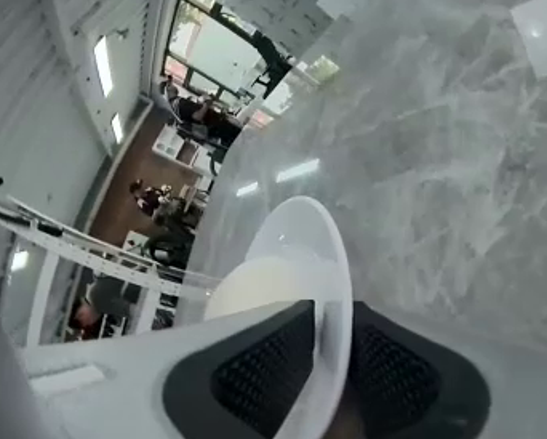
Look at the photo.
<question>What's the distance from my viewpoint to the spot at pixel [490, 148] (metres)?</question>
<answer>Approx. 0.069 m.</answer>
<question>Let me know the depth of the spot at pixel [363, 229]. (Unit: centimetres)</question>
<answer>Approx. 12.2 cm.</answer>
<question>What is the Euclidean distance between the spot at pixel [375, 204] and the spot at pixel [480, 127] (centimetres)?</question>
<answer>Approx. 6.5 cm.</answer>
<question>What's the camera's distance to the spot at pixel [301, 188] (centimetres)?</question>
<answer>Approx. 19.9 cm.</answer>
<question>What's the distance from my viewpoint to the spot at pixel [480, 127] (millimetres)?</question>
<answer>Approx. 74 mm.</answer>
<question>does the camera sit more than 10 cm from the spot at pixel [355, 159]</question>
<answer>Yes.</answer>
